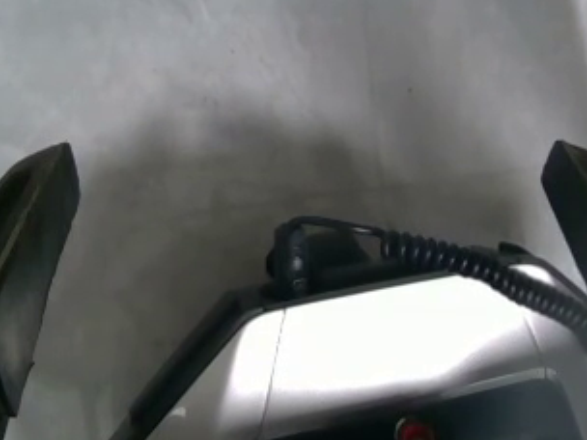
1. i need the depth for the point at (533, 4)
About 72.8 cm from the camera.
2. How much farther off is the point at (72, 26) than the point at (344, 371)?
The point at (72, 26) is farther by 13.4 cm.
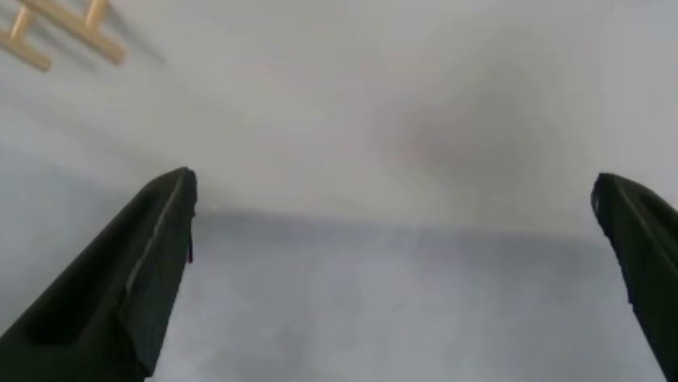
3. i need the depth for the point at (321, 361)
About 84.3 cm from the camera.
